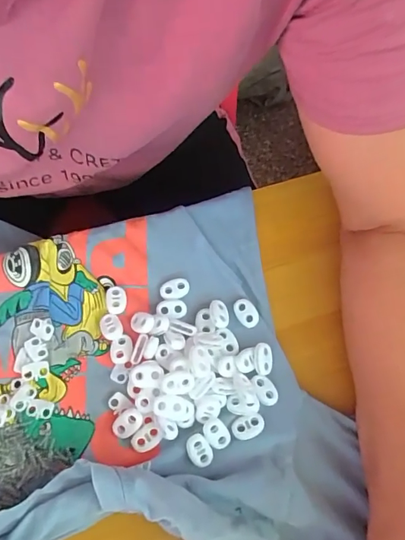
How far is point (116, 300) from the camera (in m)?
0.322
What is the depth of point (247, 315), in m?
0.319
